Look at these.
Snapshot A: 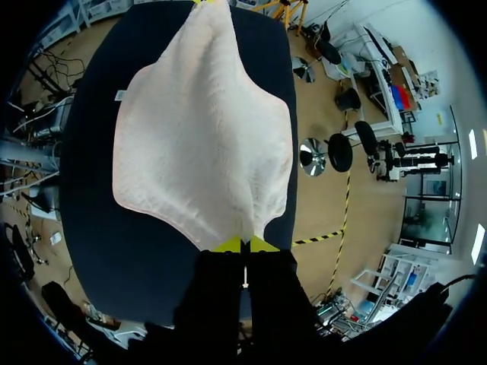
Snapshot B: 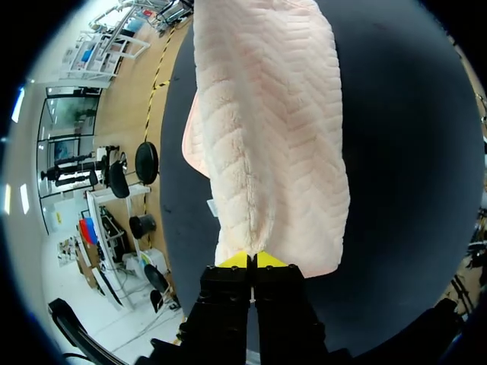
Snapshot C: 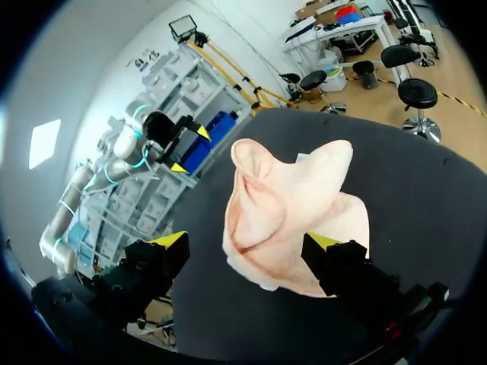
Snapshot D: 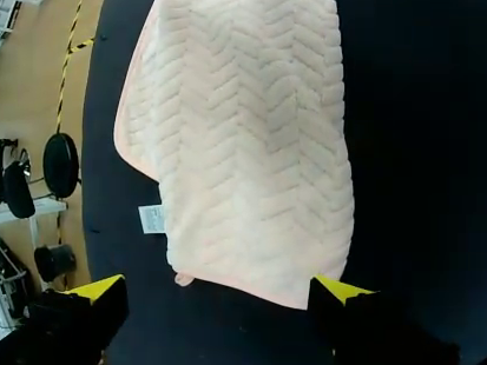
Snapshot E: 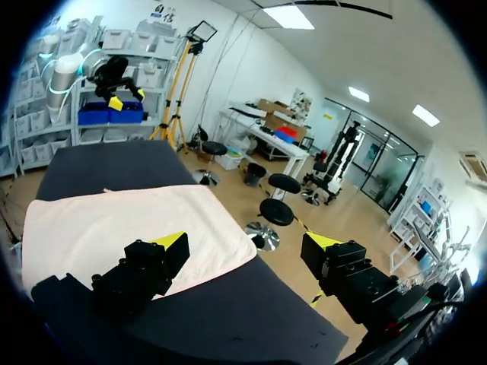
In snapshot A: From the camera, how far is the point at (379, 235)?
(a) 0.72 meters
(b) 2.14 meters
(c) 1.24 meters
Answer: (b)
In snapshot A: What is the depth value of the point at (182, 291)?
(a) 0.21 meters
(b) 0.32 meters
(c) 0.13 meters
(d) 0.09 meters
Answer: (b)
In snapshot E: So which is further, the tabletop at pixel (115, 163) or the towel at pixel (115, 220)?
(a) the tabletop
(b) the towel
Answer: (a)
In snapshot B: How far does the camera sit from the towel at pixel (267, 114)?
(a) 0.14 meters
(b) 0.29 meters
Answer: (a)
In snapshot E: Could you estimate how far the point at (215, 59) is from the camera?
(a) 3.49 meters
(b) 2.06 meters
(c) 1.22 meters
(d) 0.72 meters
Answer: (b)
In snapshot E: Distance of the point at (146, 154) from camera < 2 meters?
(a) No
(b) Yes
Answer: (b)
